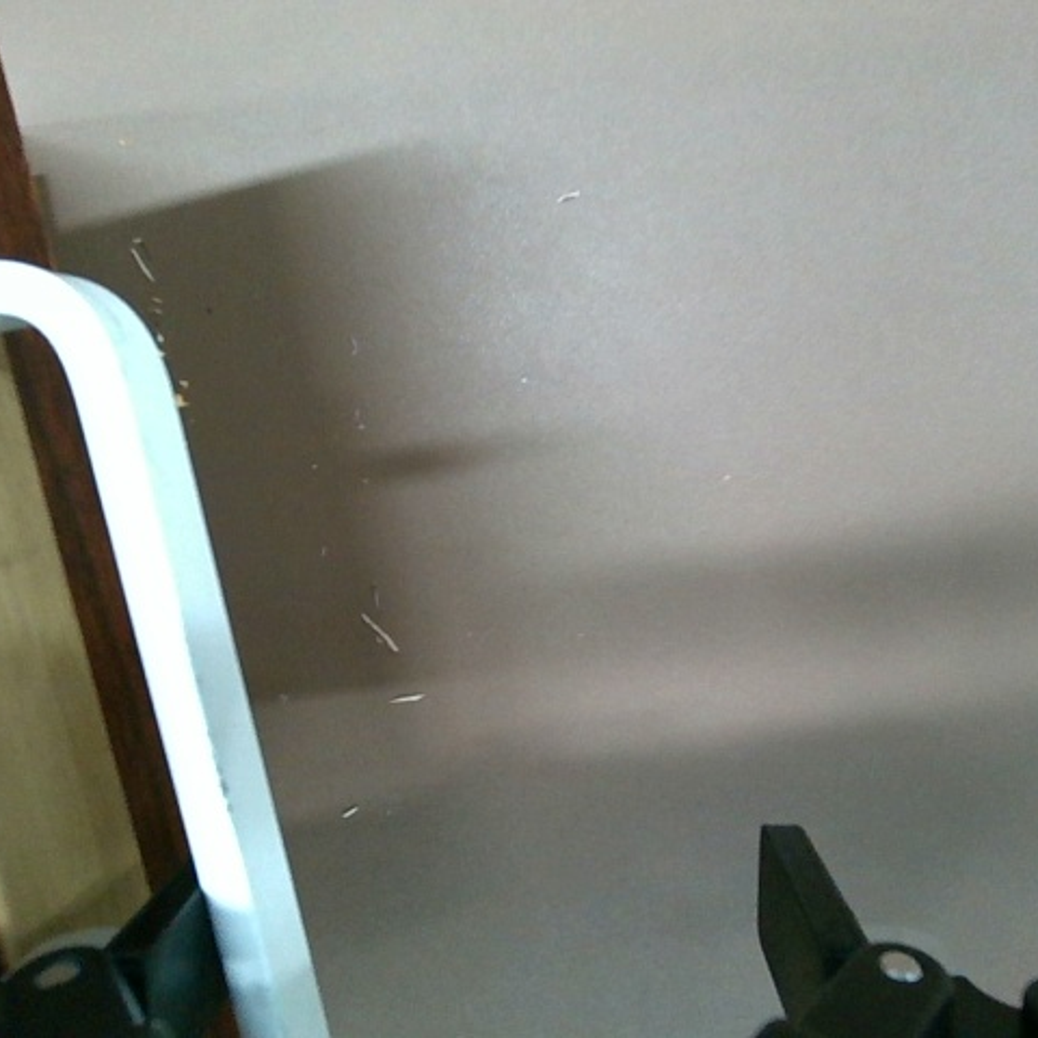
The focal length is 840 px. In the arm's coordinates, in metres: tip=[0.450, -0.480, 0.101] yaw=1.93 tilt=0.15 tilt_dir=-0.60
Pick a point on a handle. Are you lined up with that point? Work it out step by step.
Handle: at (152, 608)
Spot straight below the gripper: (576, 662)
Gap right in the image ~ -0.042 m
Gap up in the image ~ 0.059 m
Image right, in the arm's axes = (cos(yaw), sin(yaw)) = (cos(1.93), sin(1.93)) = (-0.352, 0.936)
Image up, in the arm's axes = (-sin(yaw), cos(yaw)) = (-0.936, -0.352)
Move = gap right * image right + gap up * image up = -0.042 * (-0.352, 0.936) + 0.059 * (-0.936, -0.352) = (-0.040, -0.060) m
New position = tip + move = (0.450, -0.480) + (-0.040, -0.060) = (0.410, -0.540) m
Distance to move = sqrt((-0.040)**2 + (-0.060)**2) = 0.072 m
Lined up (within 0.02 m)? 0.072 >= 0.02, so no
